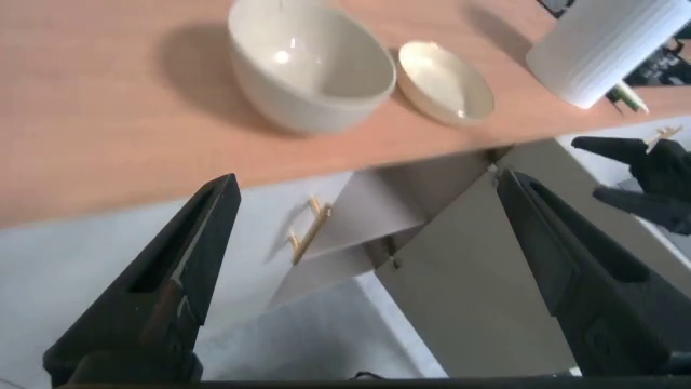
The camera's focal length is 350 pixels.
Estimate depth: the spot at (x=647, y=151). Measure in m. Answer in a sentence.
It's about 0.37 m away.
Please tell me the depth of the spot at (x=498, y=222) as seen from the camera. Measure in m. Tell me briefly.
0.69 m or so.
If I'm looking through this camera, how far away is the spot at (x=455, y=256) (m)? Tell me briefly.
0.80 m.
